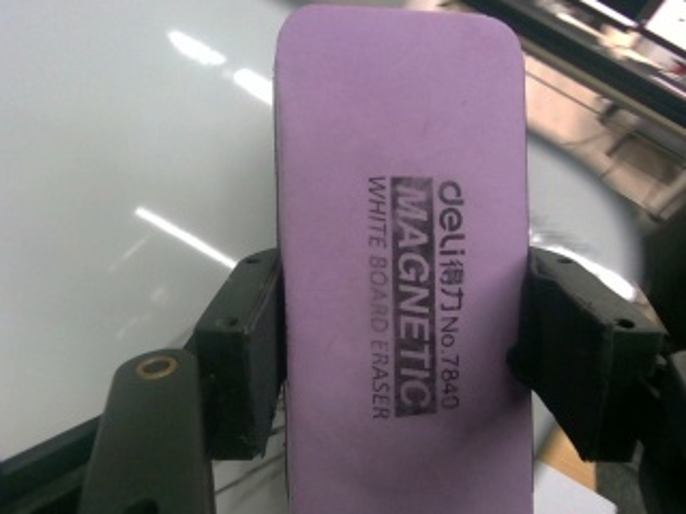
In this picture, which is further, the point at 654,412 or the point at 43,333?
the point at 43,333

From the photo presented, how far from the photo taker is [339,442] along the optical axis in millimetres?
89

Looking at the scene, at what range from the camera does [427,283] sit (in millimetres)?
88

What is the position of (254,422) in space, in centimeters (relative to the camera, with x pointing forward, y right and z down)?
(7.2, -1.4, 2.6)

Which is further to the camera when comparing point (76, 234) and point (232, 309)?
point (76, 234)

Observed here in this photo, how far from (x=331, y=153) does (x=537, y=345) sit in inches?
2.08

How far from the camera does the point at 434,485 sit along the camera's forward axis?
9.2 centimetres

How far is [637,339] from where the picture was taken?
0.07 m

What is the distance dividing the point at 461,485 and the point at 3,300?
317 millimetres

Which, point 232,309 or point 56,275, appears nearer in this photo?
point 232,309

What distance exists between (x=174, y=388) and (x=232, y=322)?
0.01 metres

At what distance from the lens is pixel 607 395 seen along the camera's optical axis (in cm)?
6.9

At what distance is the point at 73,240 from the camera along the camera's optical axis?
1.138ft

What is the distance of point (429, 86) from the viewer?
87 millimetres

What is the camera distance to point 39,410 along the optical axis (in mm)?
269

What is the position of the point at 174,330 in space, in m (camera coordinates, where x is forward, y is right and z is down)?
(0.334, -0.118, 0.052)

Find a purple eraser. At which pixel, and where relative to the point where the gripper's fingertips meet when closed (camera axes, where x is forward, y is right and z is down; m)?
(401, 258), offset (-0.025, -0.002, -0.006)

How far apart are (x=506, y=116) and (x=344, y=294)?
0.152 feet
